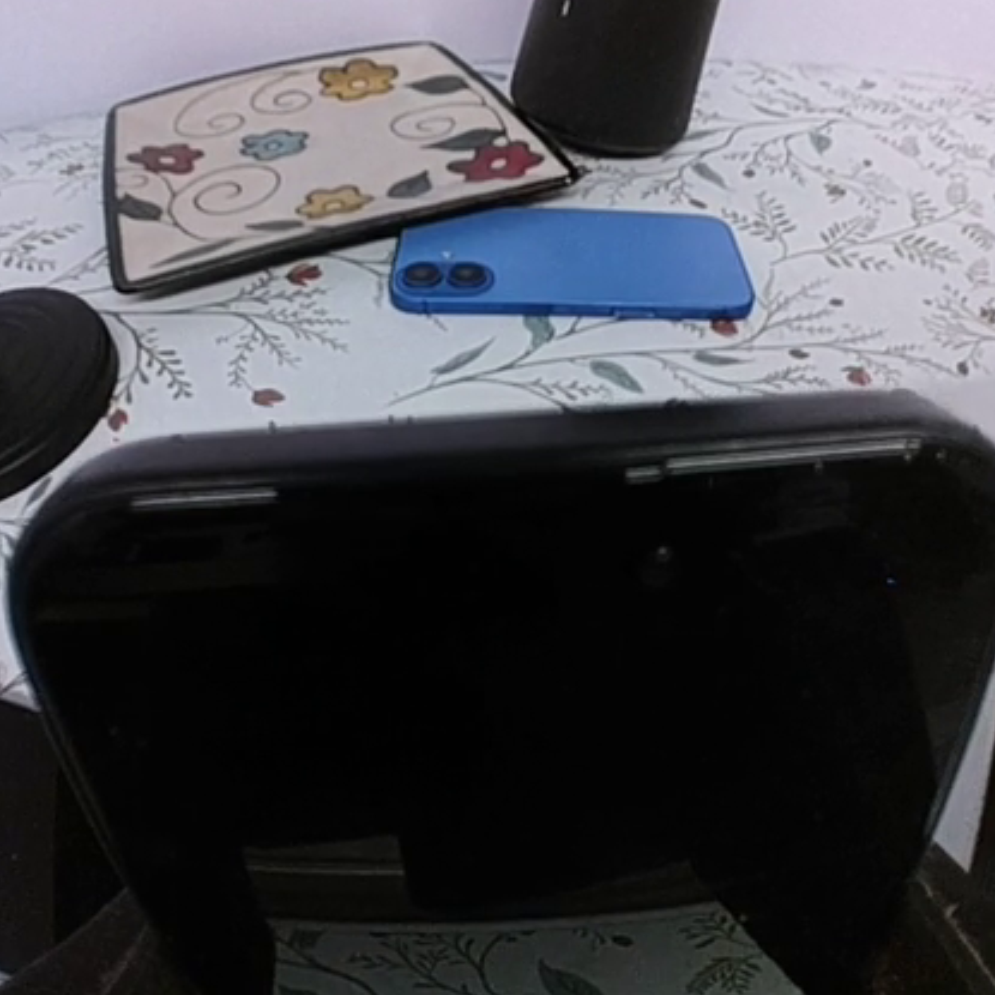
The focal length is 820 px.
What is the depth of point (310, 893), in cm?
6.3
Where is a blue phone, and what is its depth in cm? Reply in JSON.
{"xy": [509, 262], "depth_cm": 32.7}
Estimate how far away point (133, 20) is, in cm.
42.0
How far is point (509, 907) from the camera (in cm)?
6.6
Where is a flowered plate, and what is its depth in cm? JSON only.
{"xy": [243, 169], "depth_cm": 37.4}
